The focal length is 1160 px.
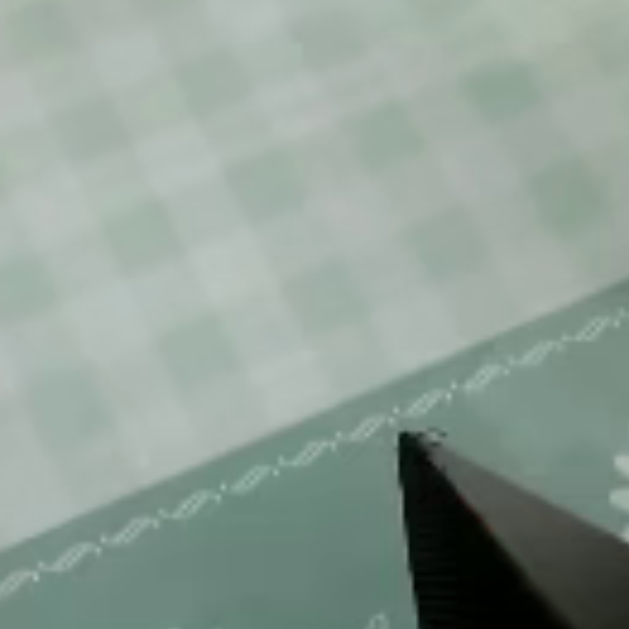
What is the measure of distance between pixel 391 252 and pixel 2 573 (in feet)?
0.916

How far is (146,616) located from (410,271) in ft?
0.791

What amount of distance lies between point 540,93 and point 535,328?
15.0 centimetres

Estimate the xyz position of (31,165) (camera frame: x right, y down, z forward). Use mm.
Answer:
(-167, -88, 670)

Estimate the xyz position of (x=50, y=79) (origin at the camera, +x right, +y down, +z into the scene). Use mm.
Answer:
(-160, -144, 689)

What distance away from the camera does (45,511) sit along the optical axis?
23.78 inches

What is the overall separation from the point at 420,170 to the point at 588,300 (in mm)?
121

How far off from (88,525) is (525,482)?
23.3cm

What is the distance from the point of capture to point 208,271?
0.657 meters

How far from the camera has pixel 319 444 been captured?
629 millimetres

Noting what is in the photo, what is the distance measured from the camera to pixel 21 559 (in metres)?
0.595

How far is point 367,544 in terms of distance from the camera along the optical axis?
0.613 meters

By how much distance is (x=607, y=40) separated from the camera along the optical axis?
2.385ft

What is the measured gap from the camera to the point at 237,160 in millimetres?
681

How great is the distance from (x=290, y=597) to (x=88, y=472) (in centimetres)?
12.5

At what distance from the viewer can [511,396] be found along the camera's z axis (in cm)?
64.7

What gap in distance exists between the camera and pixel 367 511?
61.9 cm

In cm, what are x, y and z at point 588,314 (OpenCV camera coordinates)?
(15.2, 0.0, 66.7)
